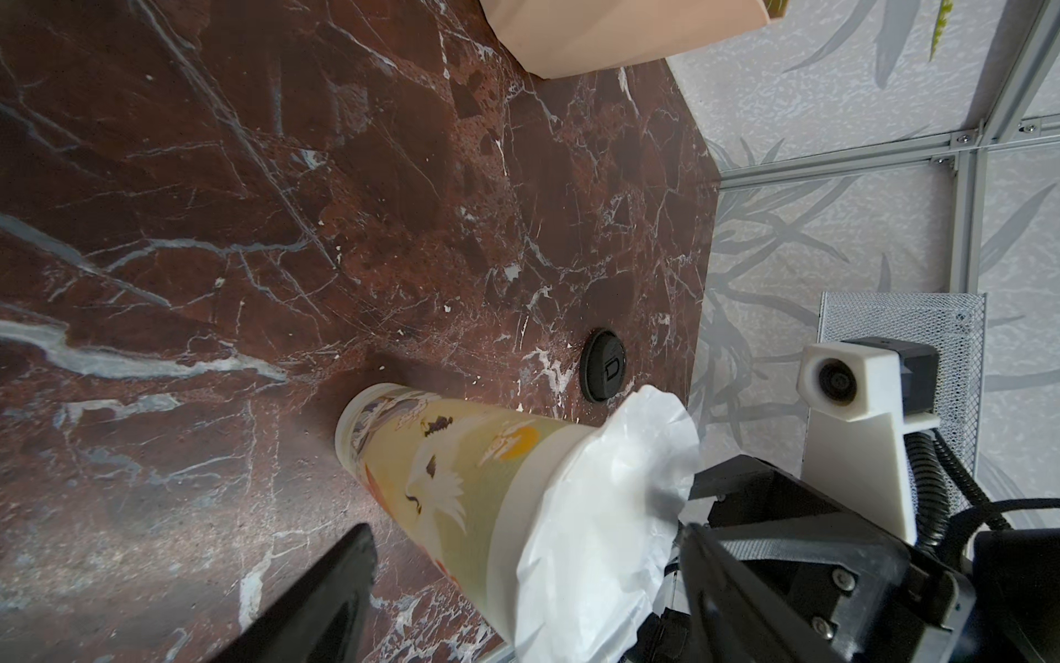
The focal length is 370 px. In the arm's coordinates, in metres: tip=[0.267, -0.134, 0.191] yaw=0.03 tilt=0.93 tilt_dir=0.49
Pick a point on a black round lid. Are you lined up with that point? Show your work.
Black round lid: at (602, 363)
Where the gripper would land, going straight down: (283, 404)
Gap right in the image ≈ 0.318 m
Gap up in the image ≈ -0.023 m, ignoring height (the point only appears above the landing spot because of the viewpoint)
Image right, in the arm's axes = (cos(yaw), sin(yaw)) = (cos(0.03), sin(0.03)) = (1.000, 0.030)
Image up, in the arm's axes = (-sin(yaw), cos(yaw)) = (-0.030, 1.000)
Move = gap right × image right + gap up × image up = 0.318 × (1.000, 0.030) + (-0.023) × (-0.030, 1.000) = (0.319, -0.013) m
New position = tip + move = (0.267, -0.134) + (0.319, -0.013) = (0.586, -0.147) m
Distance to move = √(0.319² + (-0.013)²) = 0.319 m
Lined up (within 0.02 m)? 0.319 ≥ 0.02, so no
